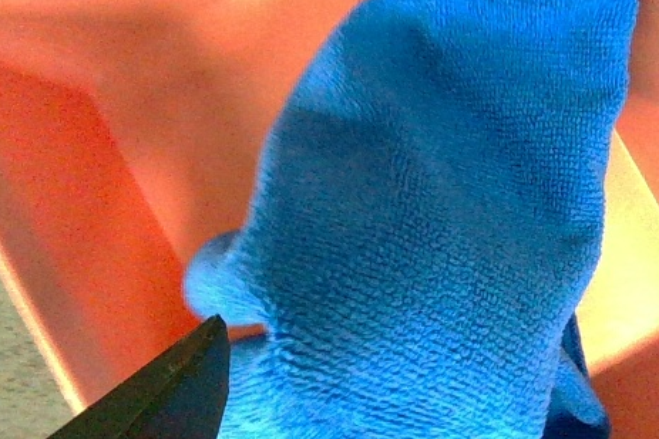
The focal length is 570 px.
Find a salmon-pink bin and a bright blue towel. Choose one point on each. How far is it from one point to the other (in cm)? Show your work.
Salmon-pink bin: pixel (125, 74), depth ≈ 30.0 cm
Bright blue towel: pixel (437, 230), depth ≈ 16.0 cm
Difference across the image ≈ 17.7 cm
Depth difference = 30.0 - 16.0 = 14.0 cm
Distance = sqrt(difference across the image^2 + depth difference^2) = sqrt(17.7^2 + 14.0^2) = 22.6 cm
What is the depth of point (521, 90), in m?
0.186
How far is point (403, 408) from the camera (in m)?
0.143
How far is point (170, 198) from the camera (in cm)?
29.8
